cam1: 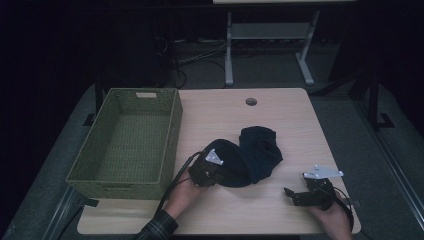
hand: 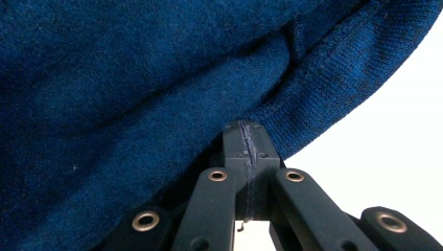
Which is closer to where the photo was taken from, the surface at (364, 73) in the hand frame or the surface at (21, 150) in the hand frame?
The surface at (21, 150) in the hand frame is nearer the lens.
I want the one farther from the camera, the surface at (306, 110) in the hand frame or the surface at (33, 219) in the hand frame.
My answer is the surface at (306, 110) in the hand frame.
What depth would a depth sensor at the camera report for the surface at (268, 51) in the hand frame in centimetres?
It's 11.7 centimetres away.
